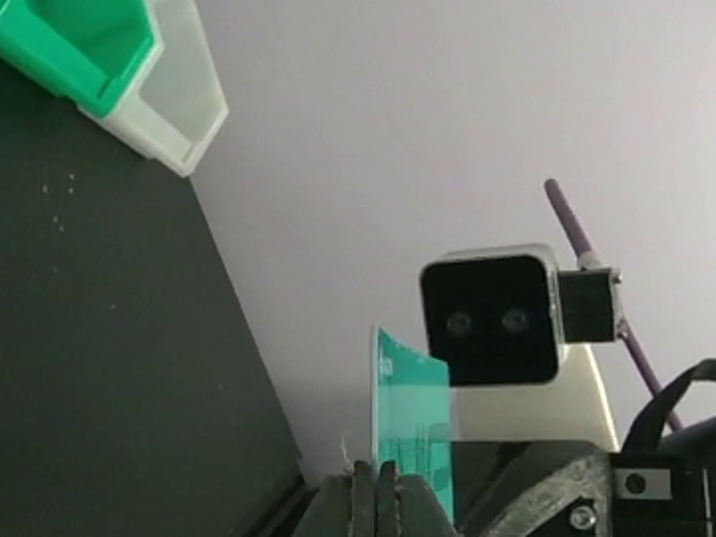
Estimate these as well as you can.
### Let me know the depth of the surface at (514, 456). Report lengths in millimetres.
It's 220 mm away.

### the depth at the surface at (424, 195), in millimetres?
762 mm or so.

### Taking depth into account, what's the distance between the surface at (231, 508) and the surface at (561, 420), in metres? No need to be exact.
I'd say 0.36 m.

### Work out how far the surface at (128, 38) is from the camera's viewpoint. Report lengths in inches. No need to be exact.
22 in, roughly.

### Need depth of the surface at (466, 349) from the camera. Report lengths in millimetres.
I'd estimate 247 mm.

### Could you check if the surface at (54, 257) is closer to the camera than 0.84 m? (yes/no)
Yes.

